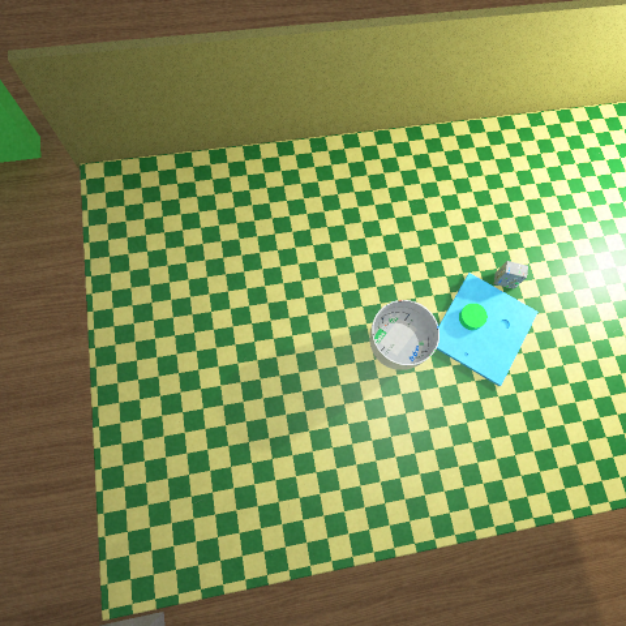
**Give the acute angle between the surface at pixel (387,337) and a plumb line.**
90 degrees

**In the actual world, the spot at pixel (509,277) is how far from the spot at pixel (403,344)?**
256 mm

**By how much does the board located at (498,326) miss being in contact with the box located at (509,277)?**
9 mm

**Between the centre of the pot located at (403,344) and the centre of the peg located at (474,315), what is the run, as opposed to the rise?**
168 mm

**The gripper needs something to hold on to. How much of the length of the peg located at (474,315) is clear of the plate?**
20 mm

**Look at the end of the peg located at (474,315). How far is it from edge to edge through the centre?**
53 mm

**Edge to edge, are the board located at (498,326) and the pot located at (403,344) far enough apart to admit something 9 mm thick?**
Yep

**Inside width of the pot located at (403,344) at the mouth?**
120 mm

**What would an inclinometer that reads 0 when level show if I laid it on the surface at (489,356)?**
0 degrees

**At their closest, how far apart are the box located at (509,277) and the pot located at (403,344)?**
194 mm

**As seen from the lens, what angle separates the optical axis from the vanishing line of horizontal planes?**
71 degrees

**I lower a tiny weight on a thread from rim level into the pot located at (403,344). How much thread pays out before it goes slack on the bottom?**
90 mm

